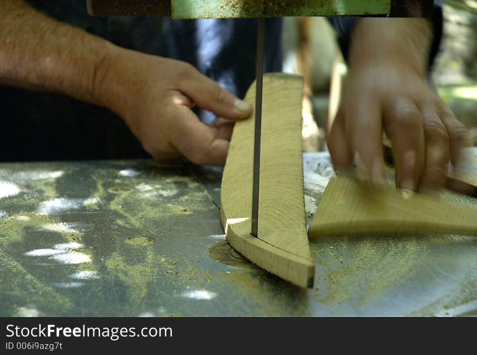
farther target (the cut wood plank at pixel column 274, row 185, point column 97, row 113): point column 97, row 113
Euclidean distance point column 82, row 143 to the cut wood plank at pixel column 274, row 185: 17.7 inches
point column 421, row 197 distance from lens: 30.8 inches
